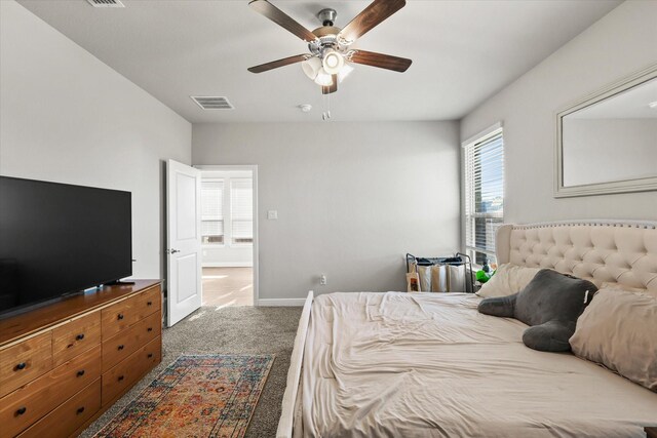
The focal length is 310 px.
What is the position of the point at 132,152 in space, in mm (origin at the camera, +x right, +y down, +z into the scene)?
(-1979, -675, 3096)

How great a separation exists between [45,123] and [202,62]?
1.24 meters

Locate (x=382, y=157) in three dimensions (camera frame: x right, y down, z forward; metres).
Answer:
(0.77, -0.89, 4.40)

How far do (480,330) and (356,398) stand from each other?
3.69 ft

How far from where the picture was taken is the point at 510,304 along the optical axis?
2.25 meters

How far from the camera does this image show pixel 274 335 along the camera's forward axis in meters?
3.29

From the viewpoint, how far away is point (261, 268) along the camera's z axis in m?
4.39

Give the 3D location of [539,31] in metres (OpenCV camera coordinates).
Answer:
(1.55, -1.38, 2.25)

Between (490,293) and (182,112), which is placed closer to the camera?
(490,293)

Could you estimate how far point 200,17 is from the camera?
208cm

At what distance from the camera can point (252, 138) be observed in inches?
174

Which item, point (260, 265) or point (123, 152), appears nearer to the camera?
point (123, 152)

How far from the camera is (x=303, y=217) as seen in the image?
14.5ft

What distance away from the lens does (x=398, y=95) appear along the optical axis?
137 inches

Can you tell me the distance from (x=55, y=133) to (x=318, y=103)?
2.51m

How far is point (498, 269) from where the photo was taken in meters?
2.91

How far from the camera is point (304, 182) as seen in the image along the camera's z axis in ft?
14.5

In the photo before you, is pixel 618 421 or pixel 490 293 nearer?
pixel 618 421

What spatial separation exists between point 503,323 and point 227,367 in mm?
2186

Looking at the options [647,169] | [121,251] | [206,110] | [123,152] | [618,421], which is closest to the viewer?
[618,421]

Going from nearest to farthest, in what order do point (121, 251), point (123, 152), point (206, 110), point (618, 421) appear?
point (618, 421), point (121, 251), point (123, 152), point (206, 110)

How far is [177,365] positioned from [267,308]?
1714mm

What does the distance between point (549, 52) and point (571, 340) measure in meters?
2.29
